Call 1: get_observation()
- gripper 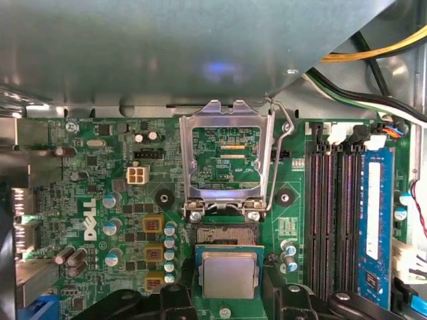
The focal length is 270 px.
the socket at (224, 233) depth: 16.1 cm
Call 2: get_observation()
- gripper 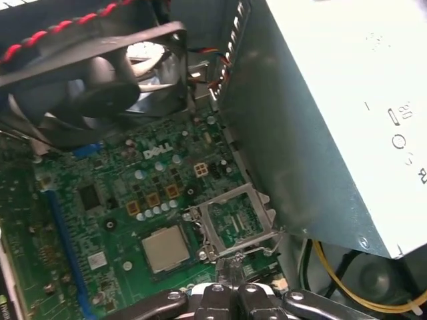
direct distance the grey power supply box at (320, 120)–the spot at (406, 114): 3.8 cm
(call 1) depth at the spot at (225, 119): 13.5 cm
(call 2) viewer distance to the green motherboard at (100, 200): 23.0 cm
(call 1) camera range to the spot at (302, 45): 7.1 cm
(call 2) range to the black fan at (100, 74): 13.0 cm
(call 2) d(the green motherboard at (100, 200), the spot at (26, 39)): 15.8 cm
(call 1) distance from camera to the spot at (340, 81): 17.3 cm
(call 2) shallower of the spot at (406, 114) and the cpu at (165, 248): the spot at (406, 114)
